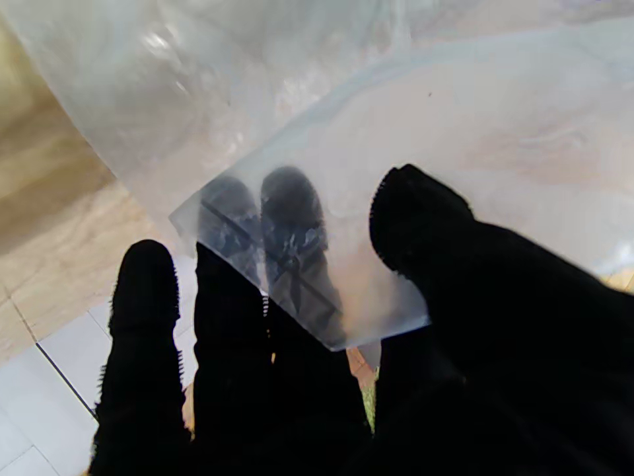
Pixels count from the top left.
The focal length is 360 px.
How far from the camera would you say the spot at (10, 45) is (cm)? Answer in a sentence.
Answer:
From where the picture was taken, the spot at (10, 45) is about 8.1 centimetres away.
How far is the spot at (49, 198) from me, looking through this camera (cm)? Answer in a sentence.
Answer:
In camera coordinates, the spot at (49, 198) has a depth of 14.5 centimetres.
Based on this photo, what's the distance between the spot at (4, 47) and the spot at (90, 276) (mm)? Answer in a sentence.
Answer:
From the spot at (4, 47) to the spot at (90, 276) it is 218 millimetres.
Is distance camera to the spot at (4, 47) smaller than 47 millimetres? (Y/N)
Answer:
N
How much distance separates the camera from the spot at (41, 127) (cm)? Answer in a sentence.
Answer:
The distance from the camera to the spot at (41, 127) is 10.9 centimetres.
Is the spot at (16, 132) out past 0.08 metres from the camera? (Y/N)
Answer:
Y
